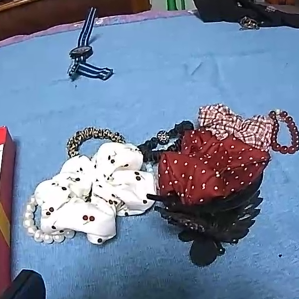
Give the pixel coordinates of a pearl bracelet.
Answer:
(32,225)

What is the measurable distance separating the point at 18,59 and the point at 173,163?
50.5 cm

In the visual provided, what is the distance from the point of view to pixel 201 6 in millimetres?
650

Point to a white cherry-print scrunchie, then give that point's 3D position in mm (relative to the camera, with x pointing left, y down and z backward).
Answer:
(100,193), at (37, 33, -228)

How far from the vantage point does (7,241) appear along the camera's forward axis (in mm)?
226

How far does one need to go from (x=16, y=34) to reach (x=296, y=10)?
395.3cm

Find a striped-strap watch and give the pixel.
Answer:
(84, 52)

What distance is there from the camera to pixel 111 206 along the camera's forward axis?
0.734 ft

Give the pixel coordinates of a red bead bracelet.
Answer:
(287, 133)

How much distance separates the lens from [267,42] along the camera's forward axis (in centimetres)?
53.3

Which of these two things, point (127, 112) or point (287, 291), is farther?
point (127, 112)

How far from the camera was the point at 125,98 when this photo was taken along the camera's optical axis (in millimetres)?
395

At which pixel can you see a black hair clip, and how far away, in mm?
(211, 222), 202 mm

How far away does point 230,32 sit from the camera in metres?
0.584

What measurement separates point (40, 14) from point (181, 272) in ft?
2.709

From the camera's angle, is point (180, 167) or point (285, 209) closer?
point (180, 167)

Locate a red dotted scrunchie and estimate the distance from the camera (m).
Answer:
(211, 168), 0.183 m

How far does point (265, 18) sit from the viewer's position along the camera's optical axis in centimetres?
61.0

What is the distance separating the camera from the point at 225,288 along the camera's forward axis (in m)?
0.187

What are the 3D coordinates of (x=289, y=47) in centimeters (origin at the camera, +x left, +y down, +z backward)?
(-25.2, -19.5, -51.0)

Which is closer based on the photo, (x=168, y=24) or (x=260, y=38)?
(x=260, y=38)

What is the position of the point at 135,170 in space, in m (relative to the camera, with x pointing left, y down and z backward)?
(0.011, 0.016, -0.247)

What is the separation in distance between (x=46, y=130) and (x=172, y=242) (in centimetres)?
21.6
